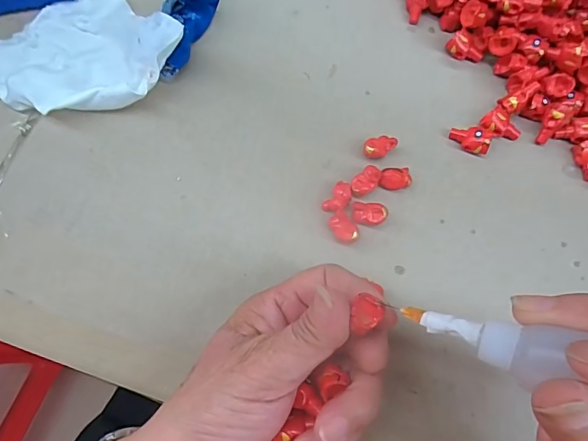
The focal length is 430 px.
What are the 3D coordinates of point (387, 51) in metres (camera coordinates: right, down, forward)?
(0.067, -0.122, 0.310)

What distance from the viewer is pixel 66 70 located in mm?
286

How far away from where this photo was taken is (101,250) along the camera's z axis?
0.262m

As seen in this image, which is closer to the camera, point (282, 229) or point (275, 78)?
point (282, 229)

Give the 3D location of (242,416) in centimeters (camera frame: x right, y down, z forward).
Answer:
(-2.1, 8.0, 17.5)

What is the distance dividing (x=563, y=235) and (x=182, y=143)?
0.814 feet

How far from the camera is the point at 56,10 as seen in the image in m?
0.304

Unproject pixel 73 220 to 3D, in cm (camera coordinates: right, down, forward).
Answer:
(-13.6, 0.0, 26.6)

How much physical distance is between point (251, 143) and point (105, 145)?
0.308ft

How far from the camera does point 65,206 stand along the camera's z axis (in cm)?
26.8

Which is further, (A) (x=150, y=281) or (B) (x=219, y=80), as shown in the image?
(B) (x=219, y=80)

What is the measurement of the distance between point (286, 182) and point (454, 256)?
0.114m

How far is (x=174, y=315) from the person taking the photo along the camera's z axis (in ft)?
0.830

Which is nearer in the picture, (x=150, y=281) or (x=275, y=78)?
(x=150, y=281)

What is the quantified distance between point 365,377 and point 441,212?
0.127 meters

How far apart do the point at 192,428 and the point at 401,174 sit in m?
0.182

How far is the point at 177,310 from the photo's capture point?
25.3 cm

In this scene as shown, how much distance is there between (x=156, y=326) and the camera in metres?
0.252

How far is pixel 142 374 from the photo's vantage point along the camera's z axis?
0.806 ft

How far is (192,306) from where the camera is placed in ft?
0.835

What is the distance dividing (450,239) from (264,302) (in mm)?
130
